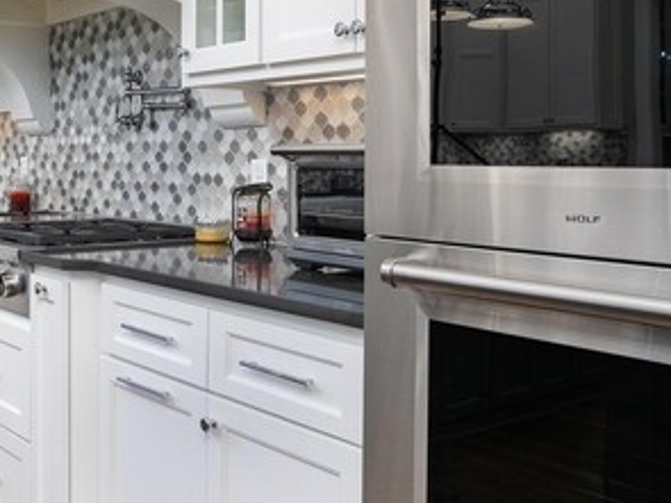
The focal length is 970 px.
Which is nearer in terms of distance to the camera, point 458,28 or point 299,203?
point 458,28

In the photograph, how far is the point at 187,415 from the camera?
6.93 ft

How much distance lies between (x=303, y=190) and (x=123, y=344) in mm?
574

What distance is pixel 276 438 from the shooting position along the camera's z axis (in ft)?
6.14

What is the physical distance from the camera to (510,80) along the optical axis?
1273 millimetres

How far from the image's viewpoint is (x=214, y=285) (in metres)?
1.97

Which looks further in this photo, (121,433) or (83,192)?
(83,192)

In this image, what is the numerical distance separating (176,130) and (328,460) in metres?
1.70

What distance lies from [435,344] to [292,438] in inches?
20.8

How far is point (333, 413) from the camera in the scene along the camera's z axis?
68.5 inches

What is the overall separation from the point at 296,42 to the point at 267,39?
0.36 feet

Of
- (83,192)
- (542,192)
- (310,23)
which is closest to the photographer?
(542,192)

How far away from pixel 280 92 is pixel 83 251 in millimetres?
717

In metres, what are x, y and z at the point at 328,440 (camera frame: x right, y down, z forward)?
(-0.02, 0.33, 1.76)

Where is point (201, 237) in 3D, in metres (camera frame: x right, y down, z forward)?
(-0.39, -0.04, 2.86)

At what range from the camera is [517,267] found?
127cm

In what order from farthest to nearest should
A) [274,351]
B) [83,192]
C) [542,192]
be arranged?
[83,192] > [274,351] > [542,192]

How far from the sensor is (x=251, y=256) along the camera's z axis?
2.52m

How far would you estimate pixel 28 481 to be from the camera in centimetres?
262

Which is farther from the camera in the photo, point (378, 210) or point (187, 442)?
point (187, 442)

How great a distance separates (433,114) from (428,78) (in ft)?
0.16

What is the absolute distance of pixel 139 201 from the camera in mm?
3393

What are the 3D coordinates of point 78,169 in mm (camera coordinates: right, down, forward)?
(-1014, -320, 3755)
